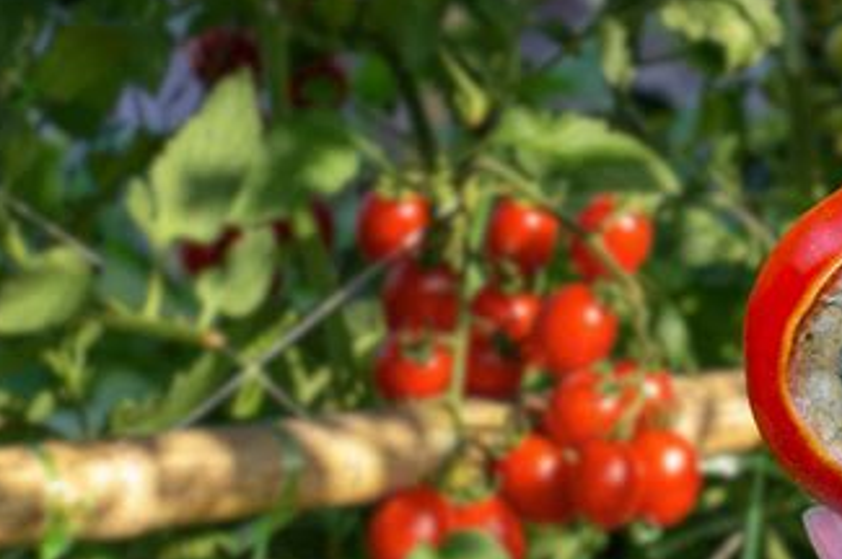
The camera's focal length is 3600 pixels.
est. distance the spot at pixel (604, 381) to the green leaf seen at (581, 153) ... 0.1 m.
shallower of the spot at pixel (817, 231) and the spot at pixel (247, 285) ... The spot at pixel (817, 231).
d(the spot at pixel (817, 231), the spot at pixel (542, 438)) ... 0.6 m.
